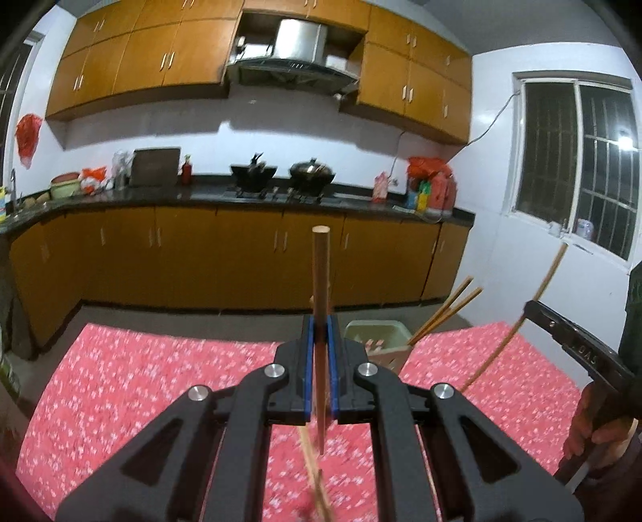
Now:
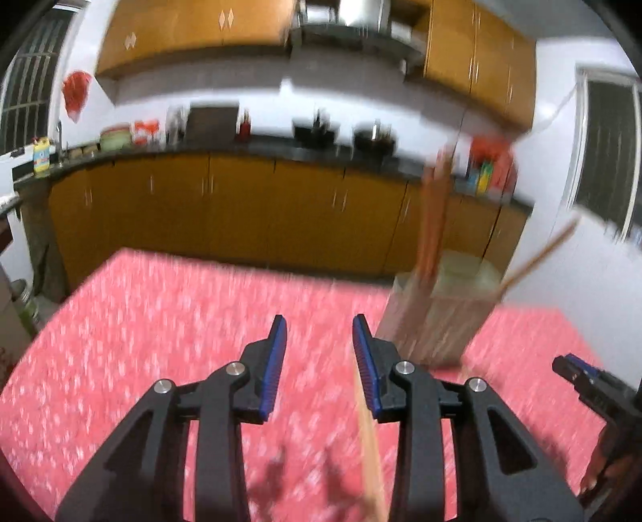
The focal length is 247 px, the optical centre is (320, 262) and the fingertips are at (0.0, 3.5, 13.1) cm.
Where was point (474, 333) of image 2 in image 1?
[401, 369]
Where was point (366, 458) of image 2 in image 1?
[313, 484]
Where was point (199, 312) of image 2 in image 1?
[165, 380]
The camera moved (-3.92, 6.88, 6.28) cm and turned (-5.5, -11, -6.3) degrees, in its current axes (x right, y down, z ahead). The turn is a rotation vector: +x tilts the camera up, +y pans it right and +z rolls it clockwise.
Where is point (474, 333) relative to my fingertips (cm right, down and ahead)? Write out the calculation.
In image 1: (401, 369)
Lens distortion: too large to triangulate
Depth ≈ 26.5 cm
Right of the camera ≈ 20.0 cm
Down from the camera ≈ 9.2 cm
From the fingertips = (right, down, depth) - fingertips = (20.0, 9.2, 26.5) - (0.0, 3.5, 13.1) = (20.0, 5.7, 13.4) cm
Between the fingers? no
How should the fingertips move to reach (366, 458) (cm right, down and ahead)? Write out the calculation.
In image 1: (313, 484)
Lens distortion: too large to triangulate
Depth ≈ 18.7 cm
Right of the camera ≈ 4.6 cm
Down from the camera ≈ 19.7 cm
From the fingertips = (right, down, depth) - fingertips = (4.6, 19.7, 18.7) - (0.0, 3.5, 13.1) = (4.6, 16.2, 5.6) cm
Between the fingers? no
